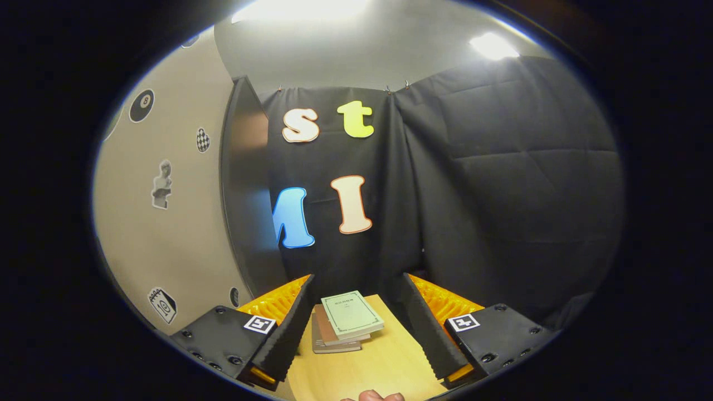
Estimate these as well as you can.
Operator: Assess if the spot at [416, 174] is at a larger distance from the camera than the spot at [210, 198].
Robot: yes
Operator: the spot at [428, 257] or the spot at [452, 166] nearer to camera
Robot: It looks like the spot at [452, 166] is nearer.
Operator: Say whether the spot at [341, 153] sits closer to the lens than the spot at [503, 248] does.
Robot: no
